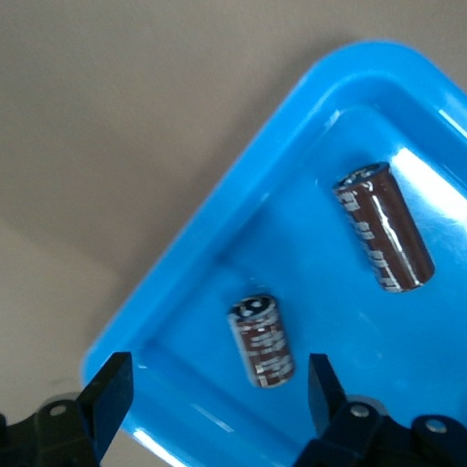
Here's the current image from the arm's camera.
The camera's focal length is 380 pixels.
**Does nudging the longer capacitor at pixel column 383, row 227 toward the right edge of the picture mean closing in on the short capacitor at pixel column 262, row 339 sideways?
(a) yes
(b) no**
b

**If the short capacitor at pixel column 262, row 339 is to end up where the longer capacitor at pixel column 383, row 227 is now, must it go left or right in the camera view?
(a) left
(b) right**
b

